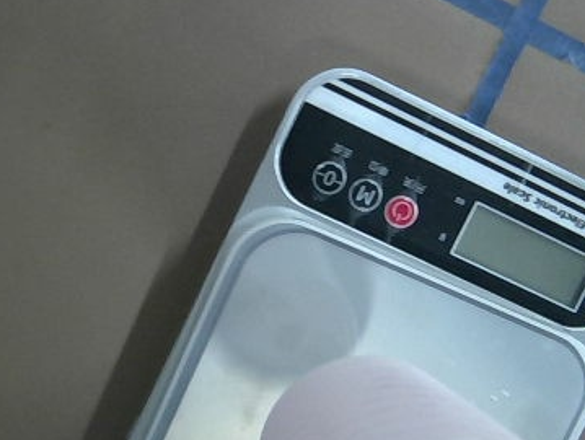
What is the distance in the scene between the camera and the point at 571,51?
0.983 ft

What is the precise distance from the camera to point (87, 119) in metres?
0.272

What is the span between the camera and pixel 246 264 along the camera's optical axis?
0.836 feet

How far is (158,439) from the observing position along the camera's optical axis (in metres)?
0.258

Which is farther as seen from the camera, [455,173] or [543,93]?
[543,93]

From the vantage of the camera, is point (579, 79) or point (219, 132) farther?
point (579, 79)

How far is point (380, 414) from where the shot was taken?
0.611 ft

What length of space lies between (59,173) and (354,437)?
154 mm

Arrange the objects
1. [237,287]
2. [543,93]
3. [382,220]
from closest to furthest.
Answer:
[237,287], [382,220], [543,93]

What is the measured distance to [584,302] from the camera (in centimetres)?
29.4

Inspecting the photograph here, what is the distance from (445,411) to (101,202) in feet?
0.474

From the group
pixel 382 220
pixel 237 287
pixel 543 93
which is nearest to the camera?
pixel 237 287

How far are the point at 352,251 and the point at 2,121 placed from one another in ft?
0.440

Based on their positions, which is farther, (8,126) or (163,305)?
(163,305)

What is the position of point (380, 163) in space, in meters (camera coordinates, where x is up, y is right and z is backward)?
(0.020, 0.031, -0.273)

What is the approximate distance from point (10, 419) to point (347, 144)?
16.5 centimetres

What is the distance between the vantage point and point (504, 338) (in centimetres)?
27.5

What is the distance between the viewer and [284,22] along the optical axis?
0.280 metres

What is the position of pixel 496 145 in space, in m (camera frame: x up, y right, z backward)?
(0.027, 0.073, -0.280)

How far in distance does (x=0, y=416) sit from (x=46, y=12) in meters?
0.153

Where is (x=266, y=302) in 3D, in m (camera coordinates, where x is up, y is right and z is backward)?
(-0.028, -0.009, -0.258)

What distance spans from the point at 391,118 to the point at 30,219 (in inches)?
5.39

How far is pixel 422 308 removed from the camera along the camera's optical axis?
268mm
